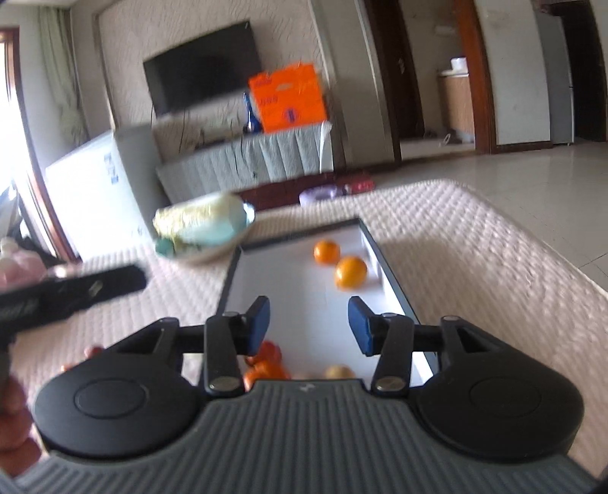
Q: Is the spot at (161, 153) more distant from the camera than 400 centimeters?
A: no
Q: Say the depth of the spot at (183, 97). Measure in cm.
A: 183 centimeters
Q: Let me know the depth of the spot at (285, 9). Measure in cm.
A: 160 centimeters
Q: Which of the two, the spot at (308, 213) or the spot at (187, 165), is further from the camera?
A: the spot at (187, 165)
Q: How far does the spot at (214, 41) lie from the point of view of this shot, in cm?
A: 163 centimeters
Q: At what distance from the camera does the spot at (306, 185) appear, in cm?
A: 181 centimeters
